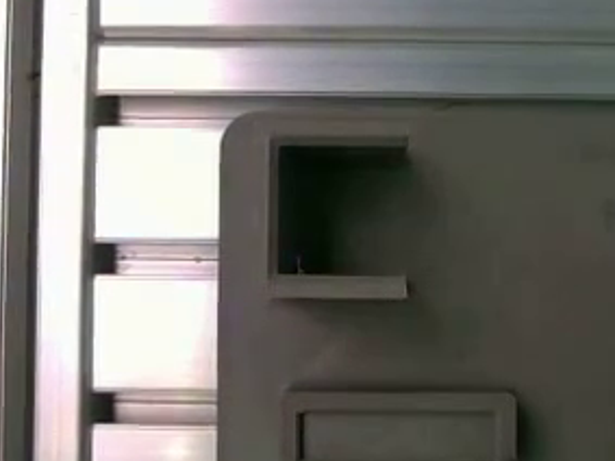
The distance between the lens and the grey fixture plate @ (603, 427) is 22cm.
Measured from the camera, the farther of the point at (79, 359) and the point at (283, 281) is the point at (79, 359).
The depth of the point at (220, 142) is 23cm.
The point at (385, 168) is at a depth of 22cm.
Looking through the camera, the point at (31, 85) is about 24cm away.
